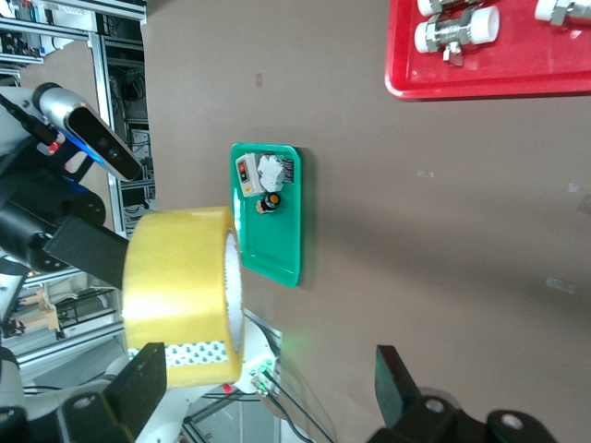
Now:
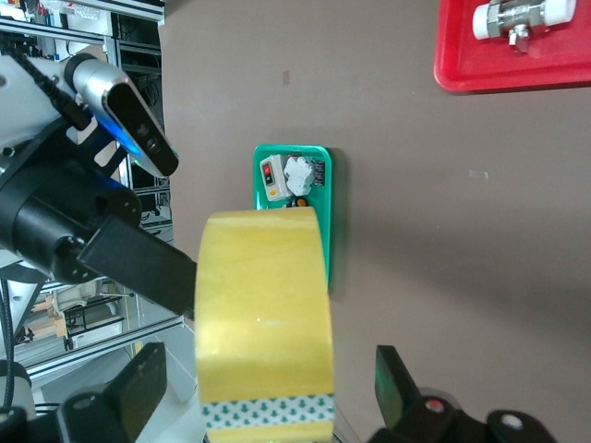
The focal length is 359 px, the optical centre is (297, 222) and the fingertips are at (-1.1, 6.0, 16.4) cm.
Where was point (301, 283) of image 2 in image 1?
[202, 262]
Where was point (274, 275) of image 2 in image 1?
[183, 257]
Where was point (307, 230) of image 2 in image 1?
[213, 223]
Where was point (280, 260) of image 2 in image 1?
[188, 246]
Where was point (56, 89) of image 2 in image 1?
[25, 114]
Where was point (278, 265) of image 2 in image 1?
[186, 249]
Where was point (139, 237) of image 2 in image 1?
[94, 232]
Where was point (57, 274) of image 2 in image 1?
[33, 264]
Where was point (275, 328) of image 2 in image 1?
[181, 295]
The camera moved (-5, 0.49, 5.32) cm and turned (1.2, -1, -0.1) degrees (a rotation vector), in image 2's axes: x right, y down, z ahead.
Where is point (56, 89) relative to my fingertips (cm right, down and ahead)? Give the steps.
In image 1: (25, 114)
Lens distortion: small
Corrected for the turn = (25, 114) rotated by (-1.2, 1, 0.1) degrees = (36, 123)
Parallax in y = 123 − 89 = 34 px
Pixels from centre = 123 − 222 = -99 px
Depth = (focal length × move down − pixels from centre × move ahead) / parallax = (359 × 0.49 − (-99) × 5.32) / 34 = (175.91 − (-526.68)) / 34 = 702.59 / 34 = 20.7 cm
Right of the camera ≈ -14.1 cm
Down from the camera ≈ -7.8 cm
Offset = (right, down, depth) − fingertips = (-14.1, -7.8, 20.7) − (-1.1, 6.0, 16.4) = (-13.0, -13.8, 4.3) cm
Between the fingers? no
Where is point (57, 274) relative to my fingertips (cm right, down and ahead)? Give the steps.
In image 1: (33, 264)
Lens distortion: small, but there's too little parallax to triangulate reliably
Depth by eye ≈ 23.4 cm
Right of the camera ≈ -15.9 cm
Down from the camera ≈ 3.4 cm
Offset = (right, down, depth) − fingertips = (-15.9, 3.4, 23.4) − (-1.1, 6.0, 16.4) = (-14.8, -2.6, 7.0) cm
Between the fingers? no
